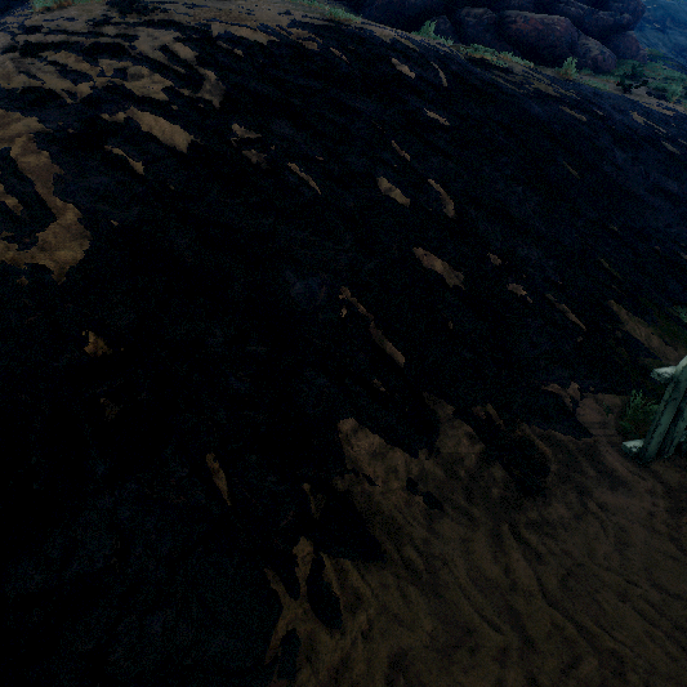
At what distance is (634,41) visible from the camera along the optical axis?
17091mm

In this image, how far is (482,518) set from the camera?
9.64 feet

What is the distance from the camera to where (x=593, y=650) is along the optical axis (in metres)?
2.37

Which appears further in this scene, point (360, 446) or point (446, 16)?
point (446, 16)

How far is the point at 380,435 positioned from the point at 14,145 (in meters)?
3.89

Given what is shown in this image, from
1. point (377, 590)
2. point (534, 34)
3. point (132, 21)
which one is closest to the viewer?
point (377, 590)

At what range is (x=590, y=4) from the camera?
17.6 metres

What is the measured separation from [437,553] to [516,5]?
1816 cm

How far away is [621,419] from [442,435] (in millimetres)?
1995

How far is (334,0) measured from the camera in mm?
14503

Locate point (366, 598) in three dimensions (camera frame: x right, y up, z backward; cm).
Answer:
(12, -145, -240)

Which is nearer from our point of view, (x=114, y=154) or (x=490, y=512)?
(x=490, y=512)

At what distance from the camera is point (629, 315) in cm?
544

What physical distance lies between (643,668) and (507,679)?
0.74 m

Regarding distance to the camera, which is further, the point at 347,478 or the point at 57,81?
the point at 57,81

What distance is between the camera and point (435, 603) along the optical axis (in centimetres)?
249

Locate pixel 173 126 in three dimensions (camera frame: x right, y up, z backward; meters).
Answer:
(-1.84, 2.32, -4.25)

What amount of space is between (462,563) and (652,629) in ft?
3.44

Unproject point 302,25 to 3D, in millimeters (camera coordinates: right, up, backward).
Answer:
(-739, 5553, -6994)

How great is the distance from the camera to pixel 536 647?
7.82ft

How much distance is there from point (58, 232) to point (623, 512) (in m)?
4.64

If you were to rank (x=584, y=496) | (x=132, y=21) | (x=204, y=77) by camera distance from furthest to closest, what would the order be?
(x=132, y=21)
(x=204, y=77)
(x=584, y=496)

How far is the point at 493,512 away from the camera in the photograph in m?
3.01
